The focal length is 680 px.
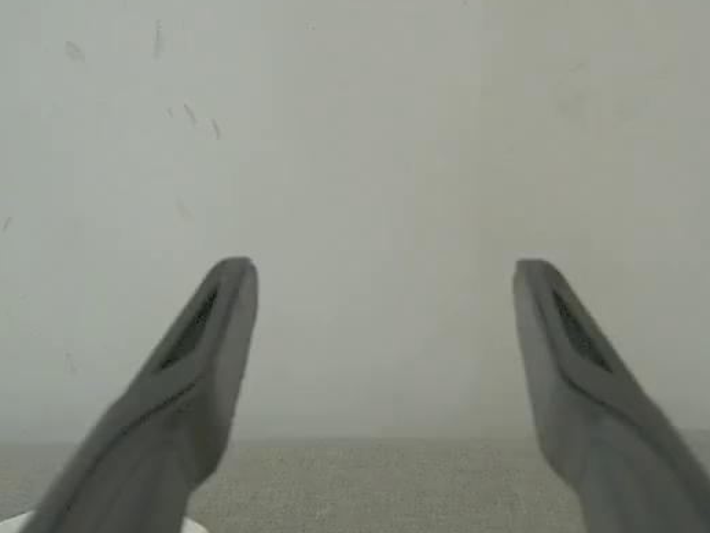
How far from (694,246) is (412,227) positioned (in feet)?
0.697

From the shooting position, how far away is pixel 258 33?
0.465 meters

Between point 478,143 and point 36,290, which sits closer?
point 478,143

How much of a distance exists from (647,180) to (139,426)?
47.3cm

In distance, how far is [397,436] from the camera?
0.583m

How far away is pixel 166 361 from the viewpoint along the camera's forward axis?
91mm

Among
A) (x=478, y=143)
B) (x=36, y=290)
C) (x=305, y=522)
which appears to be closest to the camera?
(x=305, y=522)

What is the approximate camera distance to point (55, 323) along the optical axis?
57.4 cm

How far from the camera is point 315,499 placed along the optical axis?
1.313ft

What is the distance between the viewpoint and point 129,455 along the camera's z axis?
0.259ft

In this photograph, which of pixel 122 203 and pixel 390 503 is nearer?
pixel 390 503

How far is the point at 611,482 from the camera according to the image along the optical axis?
0.244 feet

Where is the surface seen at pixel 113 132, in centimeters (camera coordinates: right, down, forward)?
(-18.0, -9.9, 50.4)

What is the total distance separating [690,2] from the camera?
0.431 metres

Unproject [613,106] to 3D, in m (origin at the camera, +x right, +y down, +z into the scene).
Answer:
(0.181, -0.112, 0.463)

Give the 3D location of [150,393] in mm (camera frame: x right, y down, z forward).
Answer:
(-25, 15, 86)

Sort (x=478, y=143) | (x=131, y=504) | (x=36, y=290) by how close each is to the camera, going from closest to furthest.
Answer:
(x=131, y=504)
(x=478, y=143)
(x=36, y=290)

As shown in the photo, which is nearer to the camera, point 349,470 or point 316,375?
point 349,470

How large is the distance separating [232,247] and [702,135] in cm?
35.7

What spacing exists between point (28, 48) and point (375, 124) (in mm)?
256

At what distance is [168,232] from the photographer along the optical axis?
532 millimetres

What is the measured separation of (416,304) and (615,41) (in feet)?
0.798

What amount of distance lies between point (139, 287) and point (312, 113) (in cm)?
20.1
